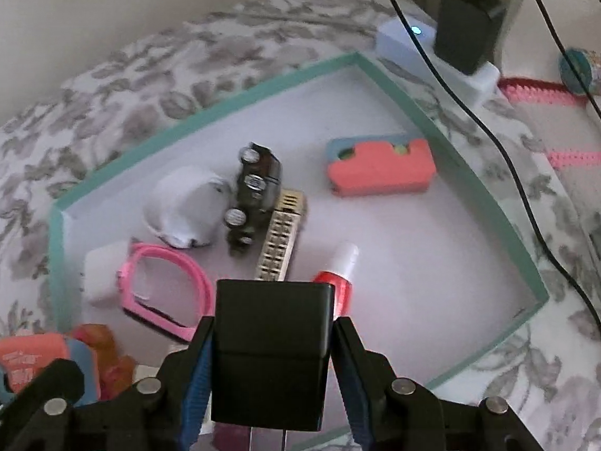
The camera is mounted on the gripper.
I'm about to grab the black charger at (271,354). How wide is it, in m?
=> 0.038 m
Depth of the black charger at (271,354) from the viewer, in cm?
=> 10.2 cm
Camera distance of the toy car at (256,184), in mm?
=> 195 mm
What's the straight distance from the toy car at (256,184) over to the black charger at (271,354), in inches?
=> 4.6 in
